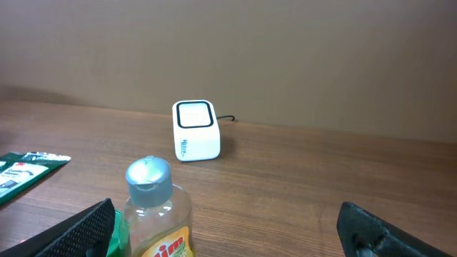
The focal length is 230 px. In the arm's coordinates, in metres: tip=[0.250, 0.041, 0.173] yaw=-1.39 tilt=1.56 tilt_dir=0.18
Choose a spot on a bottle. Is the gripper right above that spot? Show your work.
Bottle: at (158, 210)
Going straight down, the gripper lands: below the picture
Error right in the picture ~ -0.048 m
Error up in the picture ~ 0.055 m
Picture right, in the arm's axes = (cos(yaw), sin(yaw)) = (cos(-1.39), sin(-1.39)) = (0.180, -0.984)
Picture up, in the arm's axes = (-sin(yaw), cos(yaw)) = (0.984, 0.180)
Move = error right * picture right + error up * picture up = -0.048 * (0.180, -0.984) + 0.055 * (0.984, 0.180) = (0.045, 0.057) m
Target = tip + move = (0.250, 0.041) + (0.045, 0.057) = (0.295, 0.098) m
Distance to move = sqrt(0.045**2 + 0.057**2) = 0.073 m
Lined up (within 0.02 m)? 0.073 >= 0.02, so no
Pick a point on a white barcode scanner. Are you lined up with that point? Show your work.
White barcode scanner: at (196, 128)
Going straight down, the gripper lands: below the picture
Error right in the picture ~ -0.058 m
Error up in the picture ~ 0.349 m
Picture right, in the arm's axes = (cos(yaw), sin(yaw)) = (cos(-1.39), sin(-1.39)) = (0.180, -0.984)
Picture up, in the arm's axes = (-sin(yaw), cos(yaw)) = (0.984, 0.180)
Move = error right * picture right + error up * picture up = -0.058 * (0.180, -0.984) + 0.349 * (0.984, 0.180) = (0.333, 0.120) m
Target = tip + move = (0.250, 0.041) + (0.333, 0.120) = (0.583, 0.161) m
Distance to move = sqrt(0.333**2 + 0.120**2) = 0.354 m
Lined up (within 0.02 m)? 0.354 >= 0.02, so no
